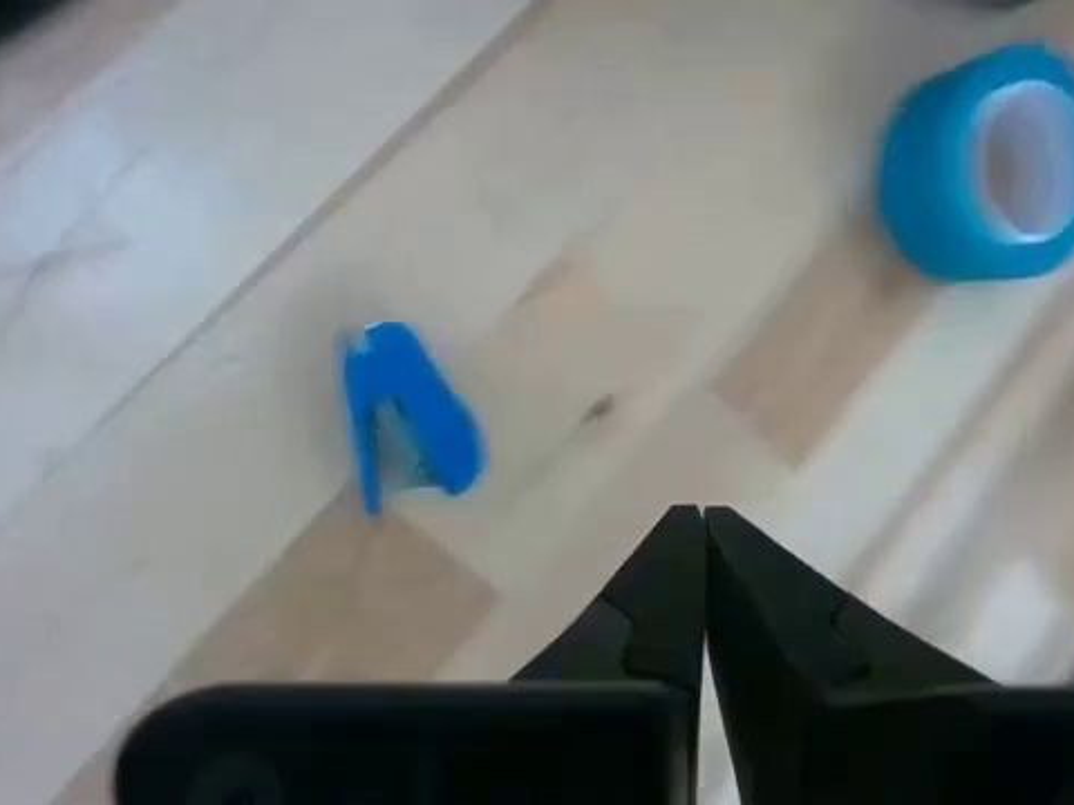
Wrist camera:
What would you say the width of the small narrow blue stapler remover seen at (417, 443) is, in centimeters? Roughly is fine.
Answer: about 2cm
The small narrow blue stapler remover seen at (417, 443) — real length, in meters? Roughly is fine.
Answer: about 0.04m
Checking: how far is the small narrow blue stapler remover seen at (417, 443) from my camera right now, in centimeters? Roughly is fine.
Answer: about 15cm
